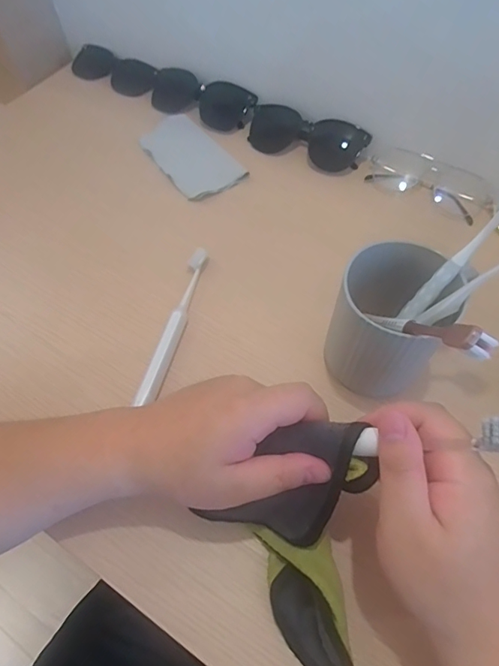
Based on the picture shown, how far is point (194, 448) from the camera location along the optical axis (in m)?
0.245

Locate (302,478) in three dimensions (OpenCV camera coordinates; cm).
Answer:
(3.0, 8.4, 25.4)

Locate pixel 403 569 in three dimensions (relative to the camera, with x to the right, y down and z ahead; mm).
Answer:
(75, 115, 215)

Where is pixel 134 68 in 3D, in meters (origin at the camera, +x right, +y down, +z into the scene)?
(-0.152, -0.348, 0.568)

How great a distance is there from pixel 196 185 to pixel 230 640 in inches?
16.44

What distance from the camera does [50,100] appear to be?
0.550 meters

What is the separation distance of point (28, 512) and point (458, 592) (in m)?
0.242

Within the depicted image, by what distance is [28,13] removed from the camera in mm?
570

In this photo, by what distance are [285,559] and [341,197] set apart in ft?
1.220

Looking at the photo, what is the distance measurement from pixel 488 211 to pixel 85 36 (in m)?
0.584

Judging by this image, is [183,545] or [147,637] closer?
[183,545]

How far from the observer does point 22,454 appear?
27.0 centimetres

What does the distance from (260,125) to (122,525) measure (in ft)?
1.472

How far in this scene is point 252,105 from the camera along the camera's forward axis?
519 millimetres

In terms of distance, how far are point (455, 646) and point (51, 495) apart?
229 millimetres

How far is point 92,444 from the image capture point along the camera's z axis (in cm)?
26.6

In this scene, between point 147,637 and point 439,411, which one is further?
point 147,637

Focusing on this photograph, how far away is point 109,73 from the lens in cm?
57.8

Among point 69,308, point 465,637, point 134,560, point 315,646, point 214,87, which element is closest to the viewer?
point 465,637

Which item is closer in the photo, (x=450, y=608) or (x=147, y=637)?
(x=450, y=608)

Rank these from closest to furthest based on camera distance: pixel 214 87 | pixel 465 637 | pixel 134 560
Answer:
pixel 465 637
pixel 134 560
pixel 214 87

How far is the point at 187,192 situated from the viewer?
0.476 metres

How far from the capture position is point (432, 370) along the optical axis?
1.228ft
